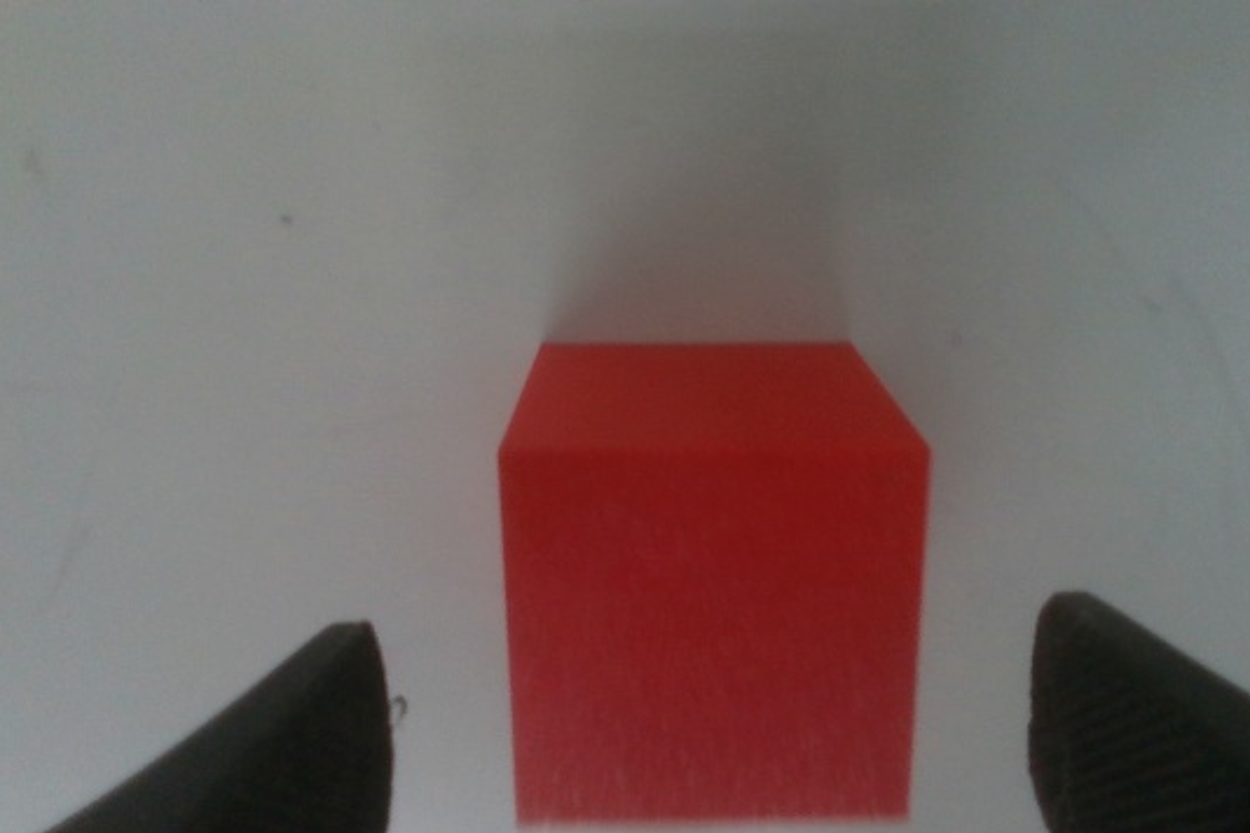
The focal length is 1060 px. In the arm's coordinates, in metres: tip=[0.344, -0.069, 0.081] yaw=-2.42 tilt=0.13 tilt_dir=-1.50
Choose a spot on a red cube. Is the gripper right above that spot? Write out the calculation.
Red cube: pixel (712, 574)
Spot straight below the gripper: (715, 686)
Offset right in the image ≈ 0.001 m
Offset up in the image ≈ 0.014 m
Image right, in the arm's axes = (cos(yaw), sin(yaw)) = (cos(-2.42), sin(-2.42)) = (-0.751, -0.661)
Image up, in the arm's axes = (-sin(yaw), cos(yaw)) = (0.661, -0.751)
Move = offset right × image right + offset up × image up = 0.001 × (-0.751, -0.661) + 0.014 × (0.661, -0.751) = (0.009, -0.011) m
Target = tip + move = (0.344, -0.069) + (0.009, -0.011) = (0.353, -0.080) m
Length of the move = √(0.009² + (-0.011)²) = 0.014 m
Lined up (within 0.02 m)? 0.014 < 0.02, so yes
